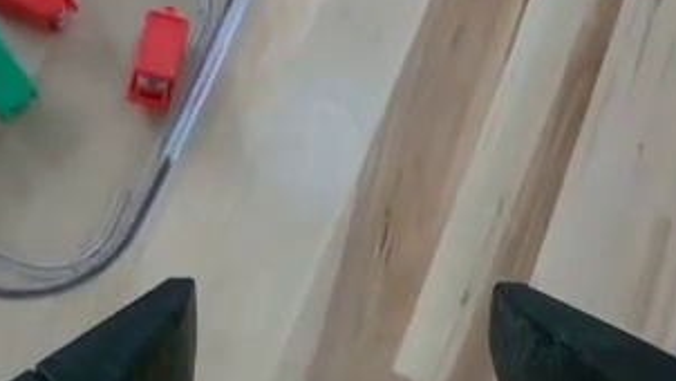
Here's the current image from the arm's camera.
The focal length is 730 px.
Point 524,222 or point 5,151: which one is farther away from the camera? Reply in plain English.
Point 524,222 lies farther out.
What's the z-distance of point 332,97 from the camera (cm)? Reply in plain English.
Its depth is about 31.5 centimetres.
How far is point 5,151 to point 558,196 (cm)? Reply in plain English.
Approximately 23.8 centimetres.
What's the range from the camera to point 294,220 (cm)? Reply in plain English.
Its depth is about 30.0 centimetres.
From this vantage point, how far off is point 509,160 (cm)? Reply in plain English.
Looks like 33.2 centimetres.
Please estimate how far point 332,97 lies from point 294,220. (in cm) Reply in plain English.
5.7 centimetres
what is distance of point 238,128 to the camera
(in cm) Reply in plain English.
About 30.1 centimetres from the camera.
